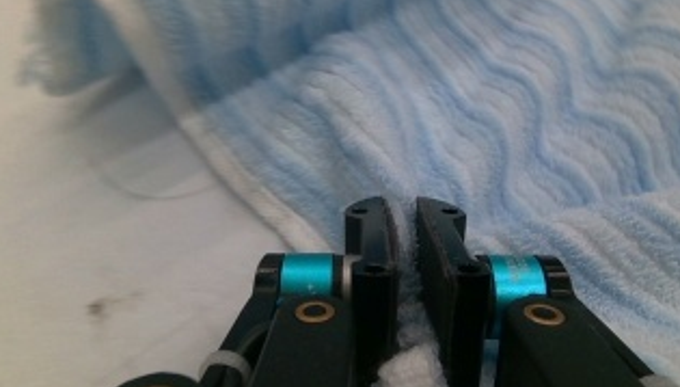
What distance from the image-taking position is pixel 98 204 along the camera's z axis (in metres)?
0.14

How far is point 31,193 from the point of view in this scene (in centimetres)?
14.0

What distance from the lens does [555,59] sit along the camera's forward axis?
0.539 ft

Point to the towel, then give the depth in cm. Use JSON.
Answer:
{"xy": [596, 119], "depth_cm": 14.4}

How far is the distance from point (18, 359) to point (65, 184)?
5.3 cm

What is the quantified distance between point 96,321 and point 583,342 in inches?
4.29

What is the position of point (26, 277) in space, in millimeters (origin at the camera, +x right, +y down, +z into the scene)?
(-82, 22, 124)

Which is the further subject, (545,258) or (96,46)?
(96,46)

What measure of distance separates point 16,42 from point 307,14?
0.12 m

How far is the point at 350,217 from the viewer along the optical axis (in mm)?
95

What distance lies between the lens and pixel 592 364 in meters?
0.06

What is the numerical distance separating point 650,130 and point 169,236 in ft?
0.48

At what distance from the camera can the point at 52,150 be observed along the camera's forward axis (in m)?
0.15

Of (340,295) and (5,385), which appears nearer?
(340,295)

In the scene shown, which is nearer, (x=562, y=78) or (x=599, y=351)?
(x=599, y=351)

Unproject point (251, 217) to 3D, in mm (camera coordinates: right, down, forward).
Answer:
(-23, 6, 121)

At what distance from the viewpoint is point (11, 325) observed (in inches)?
4.57

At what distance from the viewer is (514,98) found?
5.94 inches
